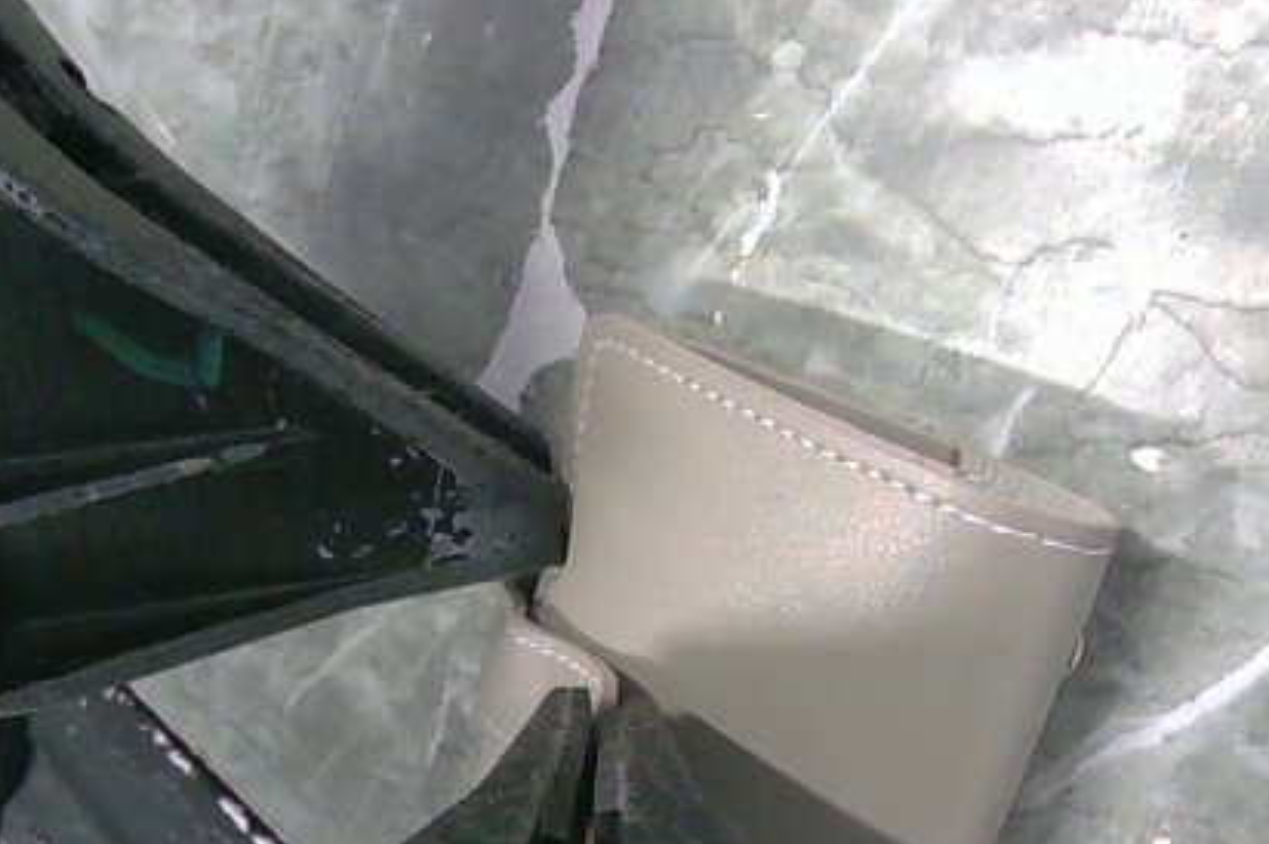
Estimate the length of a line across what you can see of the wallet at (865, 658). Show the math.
Physical size ≈ 6.4 cm
Opposite edges: (571, 542), (1044, 729)
Size in the image = √((1044 − 571)² + (729 − 542)²) = 509 px
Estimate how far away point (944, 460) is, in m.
0.137
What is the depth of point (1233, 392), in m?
0.122
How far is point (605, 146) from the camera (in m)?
0.167
